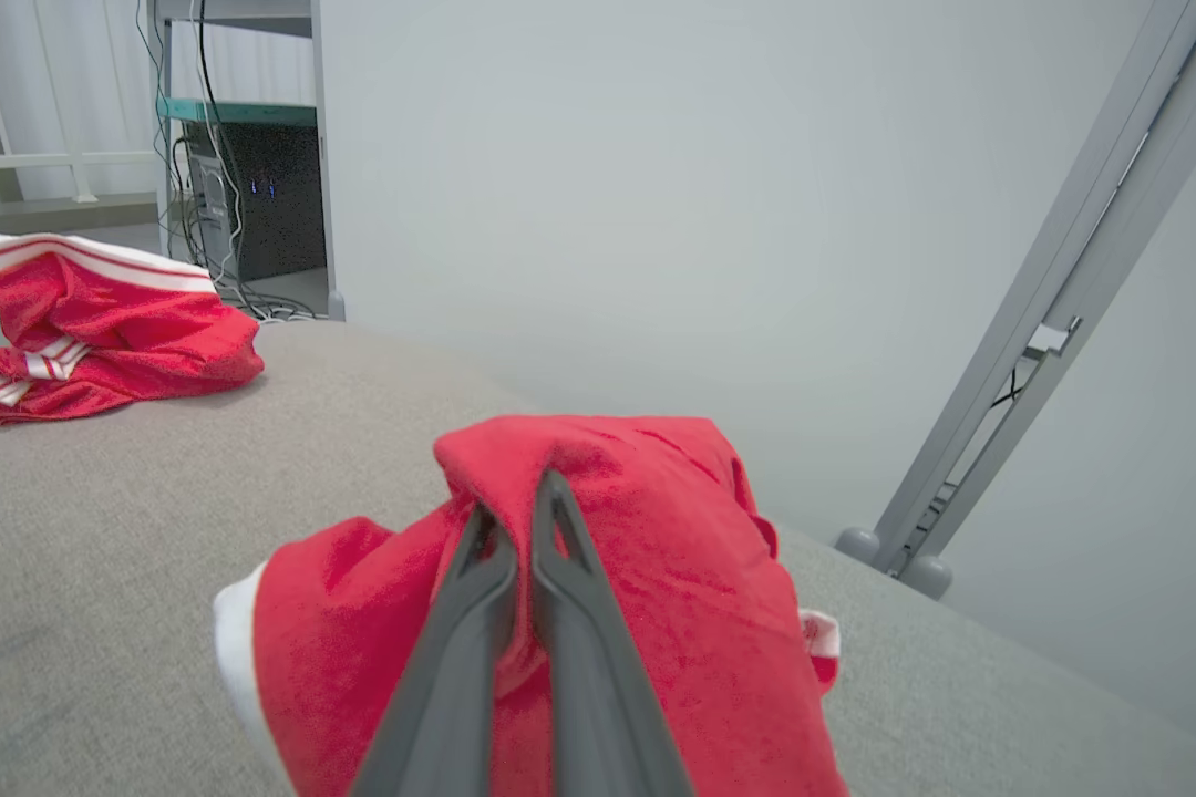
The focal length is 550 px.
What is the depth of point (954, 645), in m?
0.299
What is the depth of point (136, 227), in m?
1.887
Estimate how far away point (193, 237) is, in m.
1.564
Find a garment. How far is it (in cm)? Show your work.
Position in the image: (125, 335)
Endpoints: (95, 242), (109, 408)
Span in the image = sqrt((109 - 95)^2 + (408 - 242)^2) = 167 px
Physical span ≈ 11.4 cm
Distance = focal length * physical span / span in the image = 550 * 11.4 / 167 = 37.5 cm
